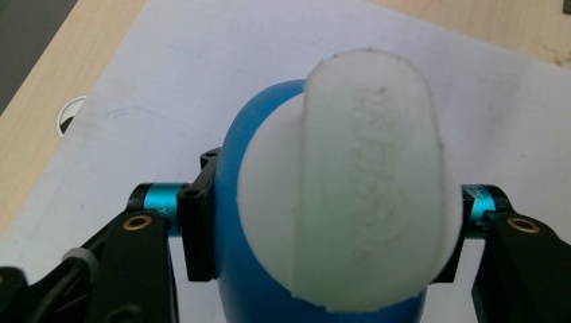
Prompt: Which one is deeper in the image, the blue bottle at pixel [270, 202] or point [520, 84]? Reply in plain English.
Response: Measured from the camera, the farther of point [520, 84] and the blue bottle at pixel [270, 202] is point [520, 84].

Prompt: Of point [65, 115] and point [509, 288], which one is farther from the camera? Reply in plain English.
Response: Of point [509, 288] and point [65, 115], the more remote from the camera is point [65, 115].

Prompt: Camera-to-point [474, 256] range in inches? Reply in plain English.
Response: Point [474, 256] appears at a camera distance of 9.7 inches.

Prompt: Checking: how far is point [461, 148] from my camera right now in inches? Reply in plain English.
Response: From the viewpoint of this photo, point [461, 148] is 10.4 inches away.

